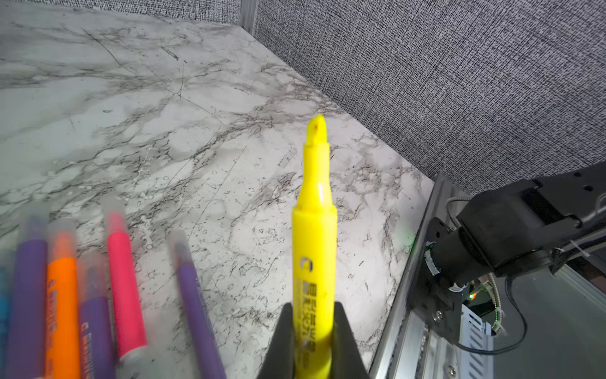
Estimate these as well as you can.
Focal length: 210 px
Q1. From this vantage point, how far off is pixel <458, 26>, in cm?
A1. Roughly 42.9 cm from the viewpoint.

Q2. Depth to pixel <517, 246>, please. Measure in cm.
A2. It's roughly 21.9 cm from the lens.

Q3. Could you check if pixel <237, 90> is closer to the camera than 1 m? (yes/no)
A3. Yes.

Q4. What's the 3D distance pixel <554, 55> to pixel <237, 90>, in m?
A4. Best guess: 0.580 m.

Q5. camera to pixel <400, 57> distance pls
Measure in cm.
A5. Roughly 50.5 cm from the viewpoint.

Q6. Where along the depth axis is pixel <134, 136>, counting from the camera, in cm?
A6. 26.4 cm, roughly.

